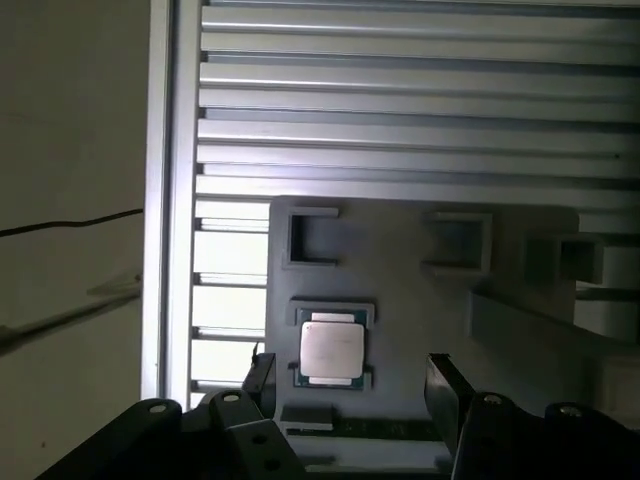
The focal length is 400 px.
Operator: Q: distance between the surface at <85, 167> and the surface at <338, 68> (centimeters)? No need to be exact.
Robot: 110 centimetres
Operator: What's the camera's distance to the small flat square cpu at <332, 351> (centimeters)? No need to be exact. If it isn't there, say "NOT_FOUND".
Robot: 26 centimetres
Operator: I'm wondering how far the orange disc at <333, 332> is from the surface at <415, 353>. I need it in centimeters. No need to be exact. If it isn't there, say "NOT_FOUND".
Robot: NOT_FOUND
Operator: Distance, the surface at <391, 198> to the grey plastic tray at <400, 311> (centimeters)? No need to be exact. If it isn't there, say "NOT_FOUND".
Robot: 8 centimetres
